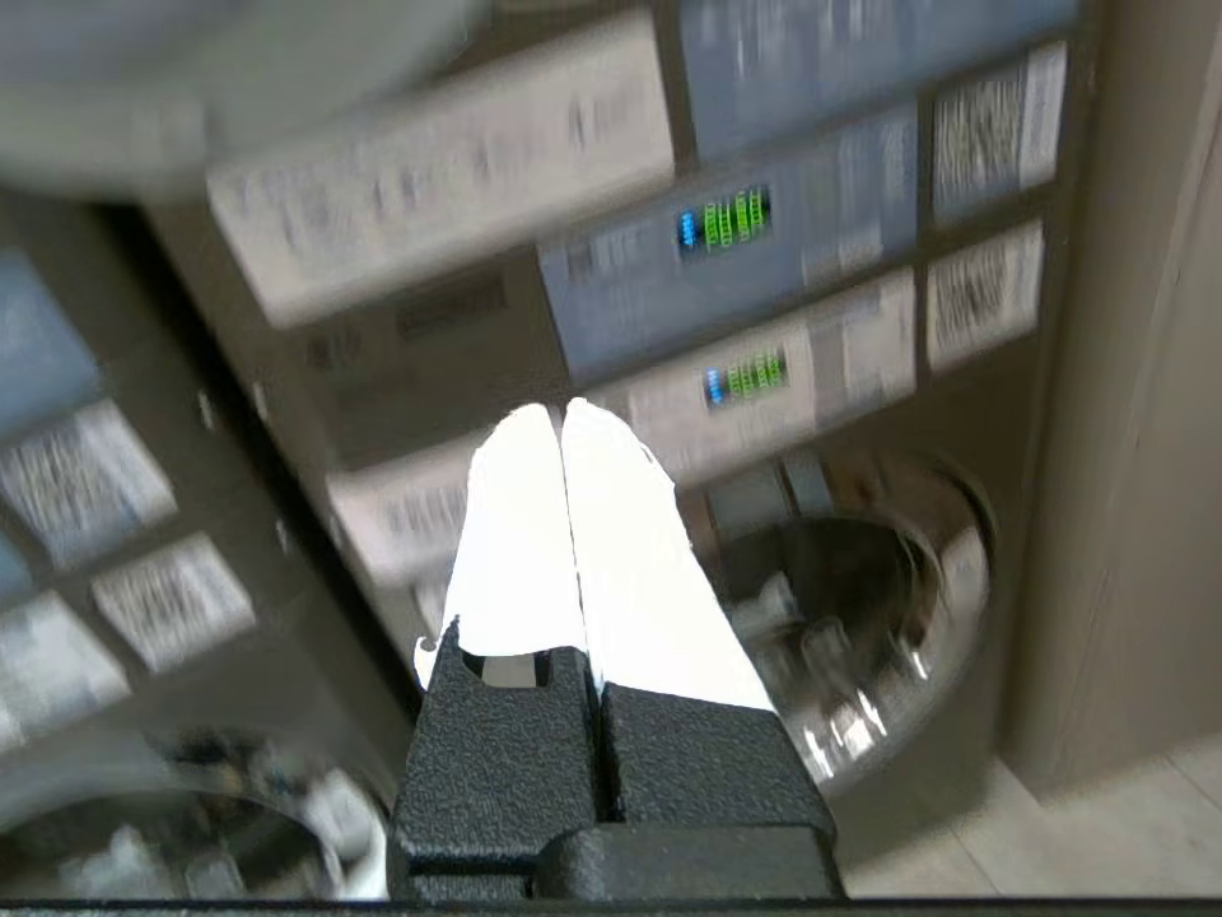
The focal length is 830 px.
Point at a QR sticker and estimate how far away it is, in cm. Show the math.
Pixel: (173, 600)
Edge pixels: (119, 630), (234, 573)
Size in pixels = √((234 − 119)² + (630 − 573)²) = 128 px
Physical size ≈ 10.3 cm
Depth = focal length × physical size ÷ size in pixels = 830 × 10.3 ÷ 128 = 66.8 cm
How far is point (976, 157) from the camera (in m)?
0.60
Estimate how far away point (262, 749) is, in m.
0.80
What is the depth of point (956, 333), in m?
0.69
